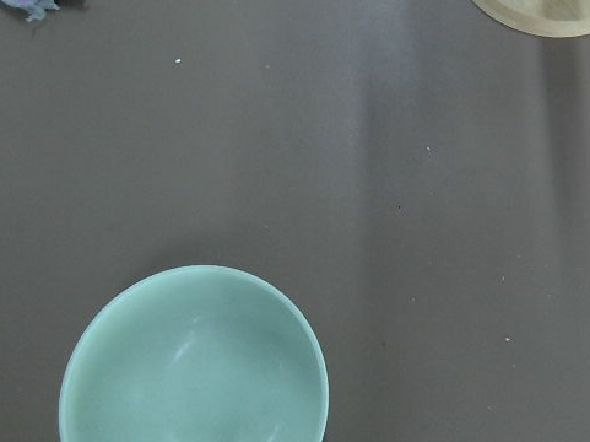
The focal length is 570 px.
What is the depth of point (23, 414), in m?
0.336
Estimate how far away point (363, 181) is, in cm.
36.8
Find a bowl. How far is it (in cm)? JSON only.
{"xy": [194, 400], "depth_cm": 33.2}
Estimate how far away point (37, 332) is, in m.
0.347
